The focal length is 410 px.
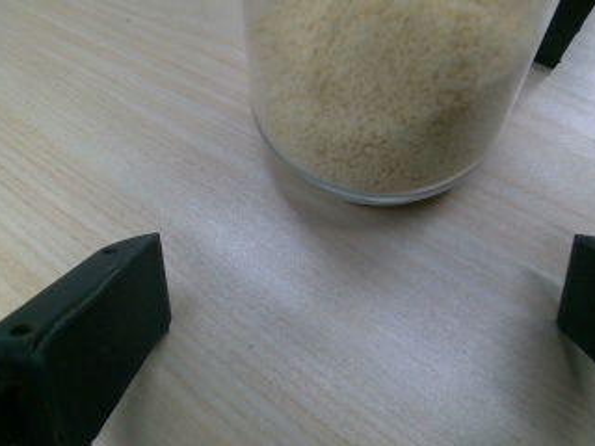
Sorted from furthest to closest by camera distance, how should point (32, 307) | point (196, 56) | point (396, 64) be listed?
point (196, 56), point (396, 64), point (32, 307)

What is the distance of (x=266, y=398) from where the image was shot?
0.10 metres

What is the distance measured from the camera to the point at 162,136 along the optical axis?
14.0 centimetres

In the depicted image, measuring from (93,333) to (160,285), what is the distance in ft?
0.07

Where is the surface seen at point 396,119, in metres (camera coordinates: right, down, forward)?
(0.023, -0.023, 0.090)

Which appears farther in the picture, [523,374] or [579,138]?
[579,138]

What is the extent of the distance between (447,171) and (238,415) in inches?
3.18

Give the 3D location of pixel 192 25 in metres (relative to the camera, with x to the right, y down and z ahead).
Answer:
(-0.042, -0.081, 0.167)

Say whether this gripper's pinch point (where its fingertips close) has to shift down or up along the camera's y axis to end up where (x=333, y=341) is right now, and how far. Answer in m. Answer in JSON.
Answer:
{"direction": "down", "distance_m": 0.024}

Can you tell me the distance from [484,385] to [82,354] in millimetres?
88

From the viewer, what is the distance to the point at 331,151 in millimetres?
101

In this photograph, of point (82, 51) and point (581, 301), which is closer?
point (581, 301)

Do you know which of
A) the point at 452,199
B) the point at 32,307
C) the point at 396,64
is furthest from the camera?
the point at 452,199

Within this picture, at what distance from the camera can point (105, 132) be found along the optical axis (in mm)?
142

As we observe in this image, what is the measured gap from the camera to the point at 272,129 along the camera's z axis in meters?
0.11

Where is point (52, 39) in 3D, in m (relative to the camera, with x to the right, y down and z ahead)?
(-0.097, -0.073, 0.167)

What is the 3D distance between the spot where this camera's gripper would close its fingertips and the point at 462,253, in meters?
0.03

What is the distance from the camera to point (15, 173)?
13.6 centimetres

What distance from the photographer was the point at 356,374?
0.330 feet

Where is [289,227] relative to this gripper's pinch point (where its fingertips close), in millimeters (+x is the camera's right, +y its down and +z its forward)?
(-19, -5, 10)

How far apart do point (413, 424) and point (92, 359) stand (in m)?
0.07

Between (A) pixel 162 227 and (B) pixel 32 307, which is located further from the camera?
(A) pixel 162 227

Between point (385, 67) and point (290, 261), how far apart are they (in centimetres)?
5.8

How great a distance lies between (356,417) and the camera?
96 mm

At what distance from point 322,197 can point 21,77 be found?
125 mm

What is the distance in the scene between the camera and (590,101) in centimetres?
13.7

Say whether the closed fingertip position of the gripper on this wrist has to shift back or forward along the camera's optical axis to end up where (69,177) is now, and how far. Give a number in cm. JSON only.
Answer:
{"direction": "forward", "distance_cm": 2.3}
